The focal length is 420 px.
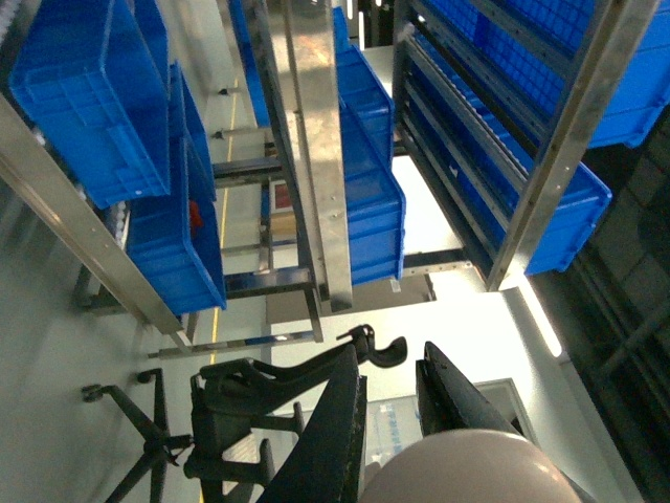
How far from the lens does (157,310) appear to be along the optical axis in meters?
1.391

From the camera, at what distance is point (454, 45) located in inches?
46.49

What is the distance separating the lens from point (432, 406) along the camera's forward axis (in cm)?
8.3

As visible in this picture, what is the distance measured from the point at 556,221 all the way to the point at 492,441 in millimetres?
1126

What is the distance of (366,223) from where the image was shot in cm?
108.7

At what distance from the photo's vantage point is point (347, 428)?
0.230ft

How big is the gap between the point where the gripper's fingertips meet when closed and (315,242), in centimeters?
98.5

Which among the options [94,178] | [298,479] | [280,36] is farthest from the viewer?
[94,178]

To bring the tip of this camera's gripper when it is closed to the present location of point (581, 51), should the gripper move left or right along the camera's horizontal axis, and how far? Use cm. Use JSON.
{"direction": "right", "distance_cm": 41.2}

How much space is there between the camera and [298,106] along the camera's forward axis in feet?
2.486

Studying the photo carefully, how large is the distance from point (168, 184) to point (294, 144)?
41.0 cm

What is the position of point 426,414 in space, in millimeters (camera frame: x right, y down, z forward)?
(17, 32, 88)

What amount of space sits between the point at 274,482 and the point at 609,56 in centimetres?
88.4

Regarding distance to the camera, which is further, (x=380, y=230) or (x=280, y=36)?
(x=380, y=230)

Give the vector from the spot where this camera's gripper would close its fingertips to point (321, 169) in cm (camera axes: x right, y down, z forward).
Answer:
(-5.5, -21.0, 76.0)

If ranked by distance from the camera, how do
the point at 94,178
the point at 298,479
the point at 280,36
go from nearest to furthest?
the point at 298,479 < the point at 280,36 < the point at 94,178

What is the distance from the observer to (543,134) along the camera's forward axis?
35.12 inches

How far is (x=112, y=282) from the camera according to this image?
47.64 inches

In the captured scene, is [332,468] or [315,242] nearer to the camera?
[332,468]

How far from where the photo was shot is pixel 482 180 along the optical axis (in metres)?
1.175

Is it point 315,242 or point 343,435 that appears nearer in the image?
point 343,435

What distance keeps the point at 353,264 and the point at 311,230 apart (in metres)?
0.228

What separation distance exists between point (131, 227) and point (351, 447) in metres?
1.312

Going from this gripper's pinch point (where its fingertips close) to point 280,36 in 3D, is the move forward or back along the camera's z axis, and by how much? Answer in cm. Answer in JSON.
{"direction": "forward", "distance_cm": 55.9}

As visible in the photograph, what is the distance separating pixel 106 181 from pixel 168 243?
28.1 cm

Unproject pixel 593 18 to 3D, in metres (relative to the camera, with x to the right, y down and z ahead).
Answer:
(0.419, -0.410, 0.706)

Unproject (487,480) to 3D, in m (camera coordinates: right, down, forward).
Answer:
(0.021, 0.032, 0.061)
